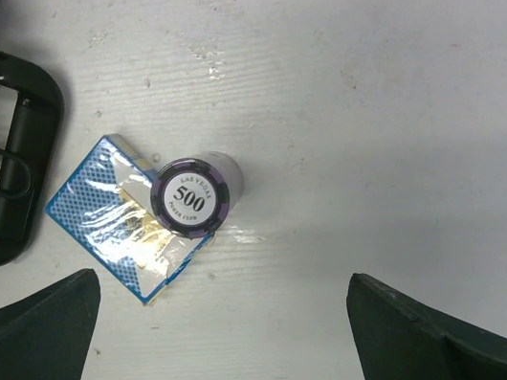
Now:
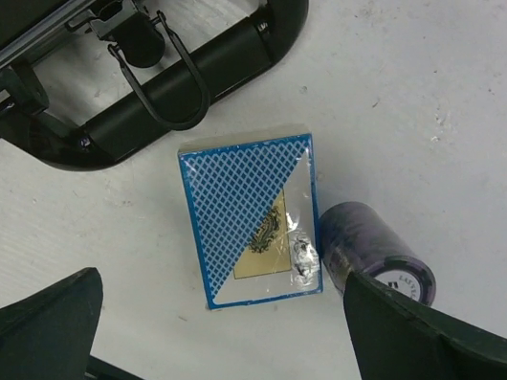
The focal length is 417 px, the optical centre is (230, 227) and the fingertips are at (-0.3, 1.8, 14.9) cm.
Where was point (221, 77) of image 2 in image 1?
[31, 147]
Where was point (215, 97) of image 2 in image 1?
[44, 160]
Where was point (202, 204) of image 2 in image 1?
[80, 231]
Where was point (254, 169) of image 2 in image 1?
[90, 185]
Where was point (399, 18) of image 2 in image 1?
[115, 24]
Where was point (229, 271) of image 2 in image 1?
[133, 266]
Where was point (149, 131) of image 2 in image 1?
[22, 209]
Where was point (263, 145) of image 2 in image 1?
[82, 165]
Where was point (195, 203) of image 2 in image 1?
[76, 233]
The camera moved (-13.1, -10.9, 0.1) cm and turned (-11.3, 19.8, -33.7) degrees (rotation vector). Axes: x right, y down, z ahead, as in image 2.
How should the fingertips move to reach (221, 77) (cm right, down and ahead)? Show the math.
Match in image 1: (31, 147)
Lens distortion: small
Without the rotation = (31, 147) rotated by (11.3, -19.8, 33.7) degrees = (-68, -160)
Shift in x = -68 - 221 = -289 px
Pixels from centre = -68 - 230 = -298 px
Depth = (focal length * move right - pixels from centre * move ahead) / shift = (417 * (-13.1) - (-298) * 0.1) / (-289) = (-5462.7 - (-29.8)) / (-289) = -5432.9 / (-289) = 18.8 cm
Right of the camera = (x - centre x) * depth / focal length = (221 - 230) * 18.8 / 417 = -0.4 cm
Down from the camera = (y - centre y) * depth / focal length = (77 - 227) * 18.8 / 417 = -6.8 cm
From the fingertips = (right, down, depth) - fingertips = (-0.4, -6.8, 18.8) - (-0.3, 1.8, 14.9) = (-0.1, -8.6, 3.9) cm
Between the fingers? no
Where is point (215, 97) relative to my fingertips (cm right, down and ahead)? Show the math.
Match in image 1: (44, 160)
Lens distortion: small
Without the rotation = (44, 160) rotated by (11.3, -19.8, 33.7) degrees = (-59, -129)
Shift in x = -59 - 215 = -274 px
Pixels from centre = -59 - 230 = -289 px
Depth = (focal length * move right - pixels from centre * move ahead) / shift = (417 * (-13.1) - (-289) * 0.1) / (-274) = (-5462.7 - (-28.9)) / (-274) = -5433.8 / (-274) = 19.8 cm
Right of the camera = (x - centre x) * depth / focal length = (215 - 230) * 19.8 / 417 = -0.7 cm
Down from the camera = (y - centre y) * depth / focal length = (97 - 227) * 19.8 / 417 = -6.2 cm
From the fingertips = (right, down, depth) - fingertips = (-0.7, -6.2, 19.8) - (-0.3, 1.8, 14.9) = (-0.4, -8.0, 4.9) cm
Between the fingers? no
